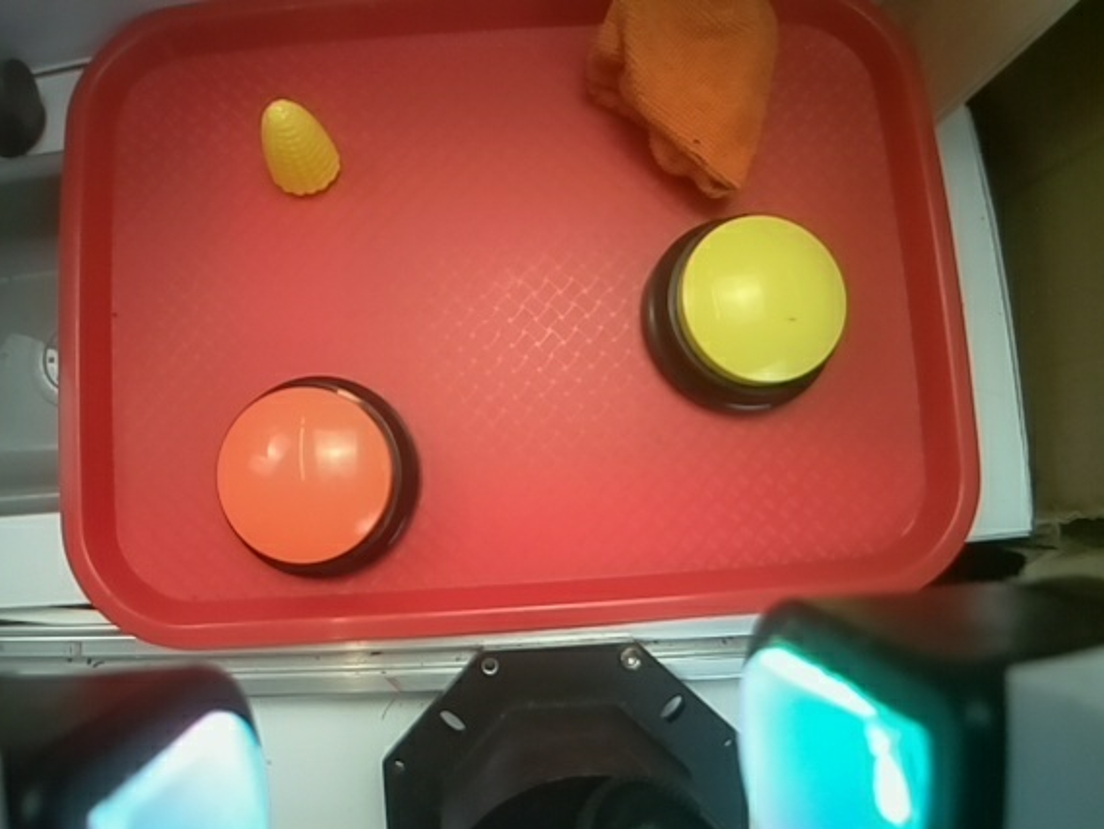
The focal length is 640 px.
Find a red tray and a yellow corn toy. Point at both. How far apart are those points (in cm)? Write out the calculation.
Red tray: at (501, 583), depth ~ 28.5 cm
Yellow corn toy: at (299, 148), depth ~ 27.5 cm
Difference across the image ~ 21.1 cm
Depth difference = 28.5 - 27.5 = 1.0 cm
Straight-line distance = sqrt(difference across the image**2 + depth difference**2) = sqrt(21.1**2 + 1.0**2) = 21.1 cm
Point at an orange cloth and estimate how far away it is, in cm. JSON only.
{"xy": [685, 78], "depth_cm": 26.2}
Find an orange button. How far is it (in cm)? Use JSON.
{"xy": [313, 474], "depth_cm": 24.9}
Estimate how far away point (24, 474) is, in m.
0.287
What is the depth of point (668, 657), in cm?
28.6
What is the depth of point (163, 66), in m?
0.296
